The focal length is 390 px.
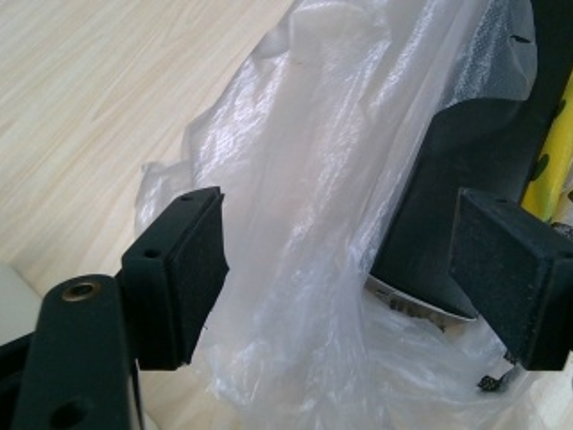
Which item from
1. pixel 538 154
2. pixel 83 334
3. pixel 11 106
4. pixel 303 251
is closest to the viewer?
pixel 83 334

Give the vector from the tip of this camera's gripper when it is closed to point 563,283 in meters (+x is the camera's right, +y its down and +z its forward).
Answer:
(0.033, 0.010, -0.044)

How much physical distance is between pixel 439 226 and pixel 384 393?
0.274ft

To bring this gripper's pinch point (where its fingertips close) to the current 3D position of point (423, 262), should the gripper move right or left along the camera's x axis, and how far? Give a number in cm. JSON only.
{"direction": "right", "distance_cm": 3.8}

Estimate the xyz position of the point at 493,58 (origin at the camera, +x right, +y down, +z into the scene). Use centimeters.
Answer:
(9.5, -7.2, 17.1)

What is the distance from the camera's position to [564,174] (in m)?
0.155

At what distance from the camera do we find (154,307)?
0.074m

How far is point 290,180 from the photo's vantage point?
0.219 m

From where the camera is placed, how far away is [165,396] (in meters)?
0.205

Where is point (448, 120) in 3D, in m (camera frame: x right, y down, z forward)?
(0.072, -0.042, 0.168)

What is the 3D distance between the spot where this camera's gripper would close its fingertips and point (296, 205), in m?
0.103

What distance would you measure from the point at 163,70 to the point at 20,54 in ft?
0.413

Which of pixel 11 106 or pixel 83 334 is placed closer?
pixel 83 334

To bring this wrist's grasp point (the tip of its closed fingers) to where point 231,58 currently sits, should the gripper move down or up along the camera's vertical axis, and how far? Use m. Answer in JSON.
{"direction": "up", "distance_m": 0.110}

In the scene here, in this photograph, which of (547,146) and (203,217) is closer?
(203,217)

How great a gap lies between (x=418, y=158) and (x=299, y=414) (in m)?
0.135

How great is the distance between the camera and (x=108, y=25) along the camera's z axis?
305 mm

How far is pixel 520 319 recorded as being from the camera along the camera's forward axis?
75 millimetres

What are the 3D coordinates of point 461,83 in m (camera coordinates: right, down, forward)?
(0.080, -0.060, 0.172)

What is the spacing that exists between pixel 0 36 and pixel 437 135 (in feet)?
1.148

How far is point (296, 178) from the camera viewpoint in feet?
0.715

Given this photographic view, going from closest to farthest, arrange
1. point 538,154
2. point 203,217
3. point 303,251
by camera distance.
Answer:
point 203,217, point 538,154, point 303,251

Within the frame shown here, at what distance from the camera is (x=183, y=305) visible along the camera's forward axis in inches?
3.04

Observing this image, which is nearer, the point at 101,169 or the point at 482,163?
the point at 482,163

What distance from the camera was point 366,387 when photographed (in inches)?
7.01

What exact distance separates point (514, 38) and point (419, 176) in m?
0.081

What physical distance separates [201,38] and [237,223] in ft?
0.485
